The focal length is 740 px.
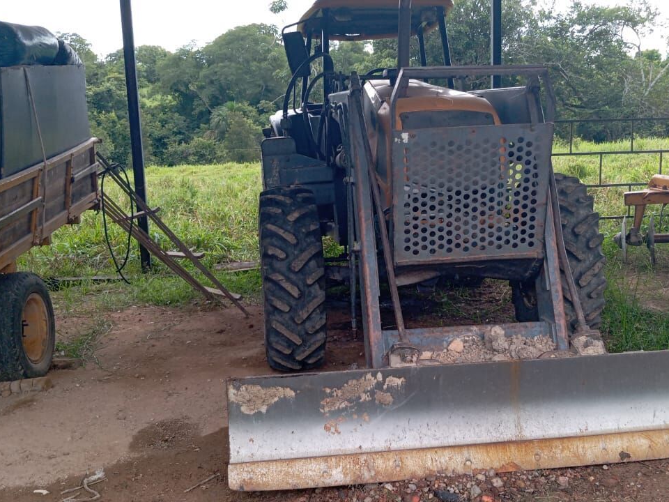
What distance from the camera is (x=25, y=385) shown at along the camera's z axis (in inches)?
178

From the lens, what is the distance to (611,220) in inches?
344

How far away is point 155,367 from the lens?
508 centimetres

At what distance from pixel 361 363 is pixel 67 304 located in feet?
10.7

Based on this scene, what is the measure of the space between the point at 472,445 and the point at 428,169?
52.2 inches

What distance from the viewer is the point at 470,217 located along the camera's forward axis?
3675 mm

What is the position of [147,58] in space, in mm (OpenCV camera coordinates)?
(-9716, -10033, 39073)

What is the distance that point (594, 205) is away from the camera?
9.70 metres

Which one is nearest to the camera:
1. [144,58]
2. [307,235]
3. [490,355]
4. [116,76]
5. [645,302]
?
[490,355]

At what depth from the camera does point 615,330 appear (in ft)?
16.2

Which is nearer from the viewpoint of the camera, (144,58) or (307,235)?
(307,235)

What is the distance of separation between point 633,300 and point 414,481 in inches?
124

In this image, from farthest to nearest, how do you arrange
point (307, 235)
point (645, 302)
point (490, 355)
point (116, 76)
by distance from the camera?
1. point (116, 76)
2. point (645, 302)
3. point (307, 235)
4. point (490, 355)

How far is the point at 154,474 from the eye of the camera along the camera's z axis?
347 centimetres

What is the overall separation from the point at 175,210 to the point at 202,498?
26.9 ft

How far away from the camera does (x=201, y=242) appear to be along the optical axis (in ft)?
29.5

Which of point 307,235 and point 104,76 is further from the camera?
point 104,76

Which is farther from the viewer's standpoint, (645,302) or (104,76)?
(104,76)

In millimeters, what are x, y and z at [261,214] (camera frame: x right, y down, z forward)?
(-436, -220, 4477)

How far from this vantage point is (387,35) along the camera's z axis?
594cm

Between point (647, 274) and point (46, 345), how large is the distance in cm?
511

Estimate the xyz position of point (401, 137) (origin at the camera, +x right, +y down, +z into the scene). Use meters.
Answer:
(0.32, -0.54, 3.54)

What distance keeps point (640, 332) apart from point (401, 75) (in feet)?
8.46
